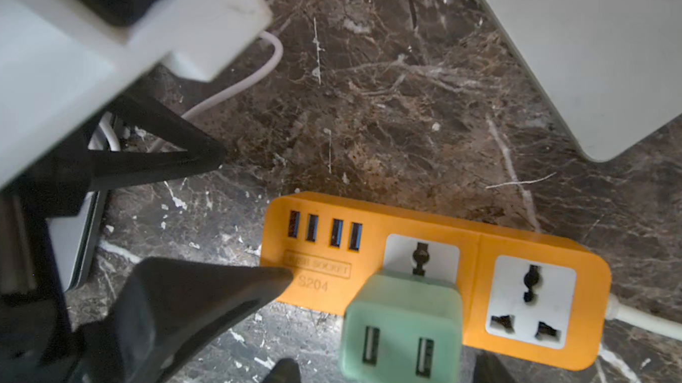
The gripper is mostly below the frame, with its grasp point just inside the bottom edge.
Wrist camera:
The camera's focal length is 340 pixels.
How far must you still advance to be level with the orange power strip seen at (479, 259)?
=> About 0.06 m along the axis.
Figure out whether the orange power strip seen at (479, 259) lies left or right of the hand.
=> Confirmed: right.
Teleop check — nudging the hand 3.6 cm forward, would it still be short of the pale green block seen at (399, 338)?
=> no
